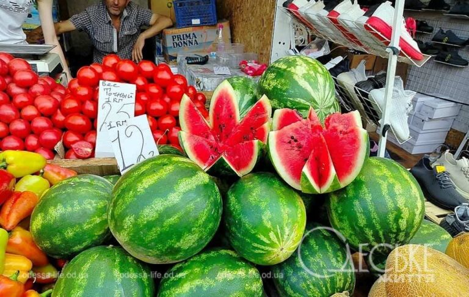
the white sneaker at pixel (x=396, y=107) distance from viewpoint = 1388 mm
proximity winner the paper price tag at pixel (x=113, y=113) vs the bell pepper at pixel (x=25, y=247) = the bell pepper
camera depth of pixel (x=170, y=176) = 810 mm
